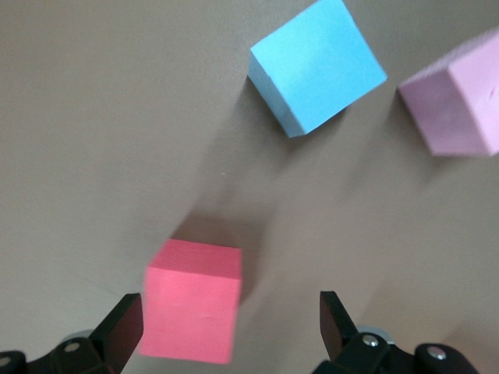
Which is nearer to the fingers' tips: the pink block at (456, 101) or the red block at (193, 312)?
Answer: The fingertips lie closer to one of the pink block at (456, 101) and the red block at (193, 312): the red block.
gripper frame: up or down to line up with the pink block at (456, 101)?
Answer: For pointing at the pink block at (456, 101), the required vertical shift in the gripper's own frame is up.
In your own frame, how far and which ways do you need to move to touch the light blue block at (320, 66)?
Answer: For the jaws to reach the light blue block at (320, 66), they need to travel 5.1 centimeters right, 12.9 centimeters up and 2.6 centimeters forward.
